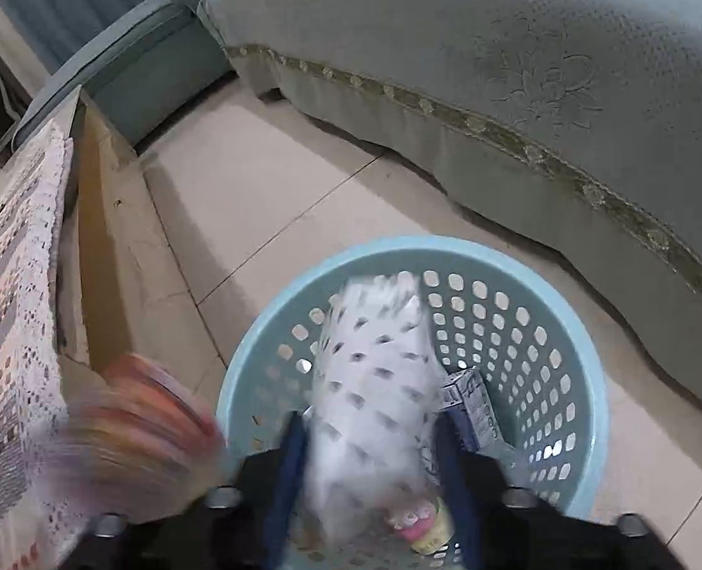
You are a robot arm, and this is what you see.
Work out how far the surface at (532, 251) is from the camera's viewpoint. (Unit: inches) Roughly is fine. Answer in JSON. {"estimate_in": 21}
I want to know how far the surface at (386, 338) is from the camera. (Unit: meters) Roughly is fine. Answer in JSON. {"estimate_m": 0.13}
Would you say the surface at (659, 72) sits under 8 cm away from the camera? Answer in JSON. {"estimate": false}
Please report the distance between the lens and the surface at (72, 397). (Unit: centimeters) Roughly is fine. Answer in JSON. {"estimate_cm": 16}
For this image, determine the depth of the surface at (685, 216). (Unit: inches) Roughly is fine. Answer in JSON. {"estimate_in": 10}
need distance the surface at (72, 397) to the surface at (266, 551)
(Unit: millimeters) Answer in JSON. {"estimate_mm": 157}
